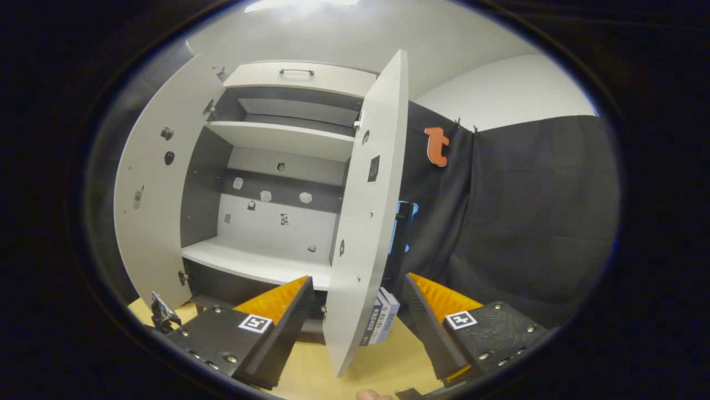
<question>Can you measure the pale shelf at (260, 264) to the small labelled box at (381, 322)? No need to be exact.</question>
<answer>Around 54 centimetres.</answer>
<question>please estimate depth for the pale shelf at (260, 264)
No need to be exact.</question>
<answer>The camera is 56 centimetres from the pale shelf at (260, 264).</answer>
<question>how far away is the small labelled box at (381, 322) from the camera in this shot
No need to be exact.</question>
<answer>57 centimetres.</answer>
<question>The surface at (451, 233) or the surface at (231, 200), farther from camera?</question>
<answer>It's the surface at (451, 233).</answer>
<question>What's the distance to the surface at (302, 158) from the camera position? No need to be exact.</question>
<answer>70 centimetres from the camera.</answer>
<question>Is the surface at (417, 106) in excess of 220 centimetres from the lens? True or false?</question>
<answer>false</answer>
